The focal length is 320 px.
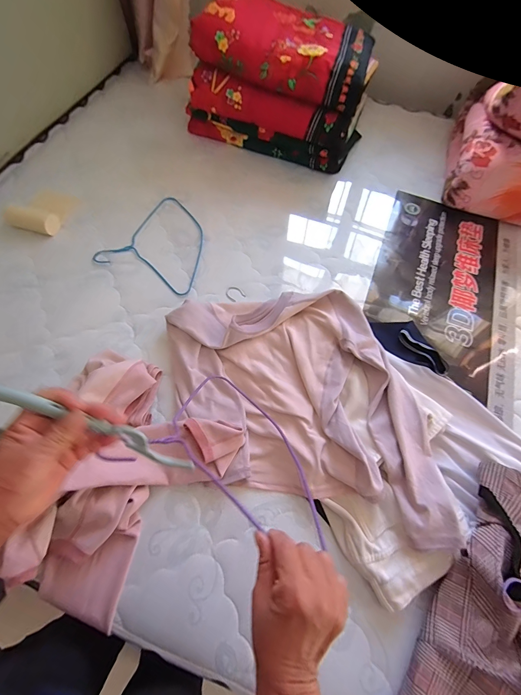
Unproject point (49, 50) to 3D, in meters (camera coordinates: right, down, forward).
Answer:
(-0.691, -0.968, 1.010)

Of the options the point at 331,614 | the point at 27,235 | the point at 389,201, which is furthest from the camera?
the point at 389,201

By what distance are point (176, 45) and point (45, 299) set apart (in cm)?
108.7

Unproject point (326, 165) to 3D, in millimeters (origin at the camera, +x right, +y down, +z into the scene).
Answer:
(210, -579, 1007)

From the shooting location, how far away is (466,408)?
716 millimetres

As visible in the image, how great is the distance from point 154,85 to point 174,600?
5.298 feet

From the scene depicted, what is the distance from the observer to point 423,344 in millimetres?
750

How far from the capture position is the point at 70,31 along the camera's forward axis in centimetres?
106.1

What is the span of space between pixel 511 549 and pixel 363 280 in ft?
2.039

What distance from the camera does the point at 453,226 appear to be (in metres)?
0.958

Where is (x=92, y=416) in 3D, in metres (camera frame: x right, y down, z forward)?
(-0.154, 0.063, 0.290)

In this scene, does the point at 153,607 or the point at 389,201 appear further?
the point at 389,201

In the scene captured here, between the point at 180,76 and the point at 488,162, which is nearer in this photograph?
the point at 488,162

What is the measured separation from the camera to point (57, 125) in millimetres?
1060

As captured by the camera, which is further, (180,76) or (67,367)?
(180,76)

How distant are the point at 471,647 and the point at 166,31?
184.1 centimetres

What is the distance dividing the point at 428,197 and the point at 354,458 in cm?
88.5

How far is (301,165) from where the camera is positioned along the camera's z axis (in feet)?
3.462

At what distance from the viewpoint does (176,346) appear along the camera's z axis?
2.352 feet

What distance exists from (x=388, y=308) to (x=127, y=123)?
3.633ft

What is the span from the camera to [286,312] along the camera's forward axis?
2.447ft

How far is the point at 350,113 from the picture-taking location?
0.916 metres

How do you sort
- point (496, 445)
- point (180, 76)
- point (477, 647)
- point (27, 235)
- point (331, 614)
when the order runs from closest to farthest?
point (331, 614), point (477, 647), point (496, 445), point (27, 235), point (180, 76)
